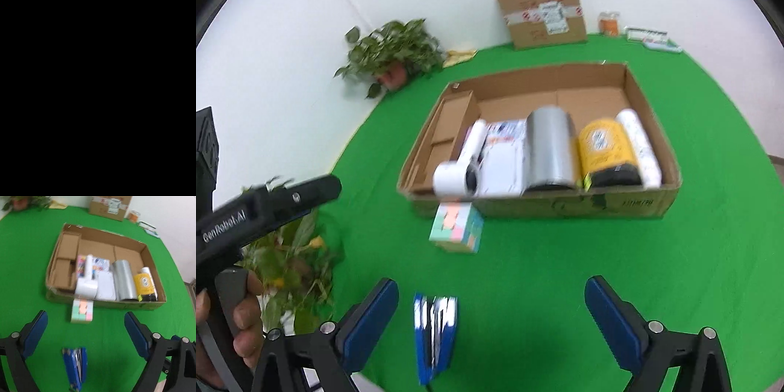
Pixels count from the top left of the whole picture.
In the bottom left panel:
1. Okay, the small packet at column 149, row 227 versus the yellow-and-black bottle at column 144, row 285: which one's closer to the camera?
the yellow-and-black bottle
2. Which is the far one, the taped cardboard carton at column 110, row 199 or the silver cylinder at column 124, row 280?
the taped cardboard carton
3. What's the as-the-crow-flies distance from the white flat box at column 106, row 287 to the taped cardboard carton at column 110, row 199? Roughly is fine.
roughly 0.67 metres
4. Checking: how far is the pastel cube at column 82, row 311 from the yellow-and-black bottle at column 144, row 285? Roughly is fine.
roughly 0.23 metres
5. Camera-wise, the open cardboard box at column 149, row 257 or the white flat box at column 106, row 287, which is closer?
the white flat box
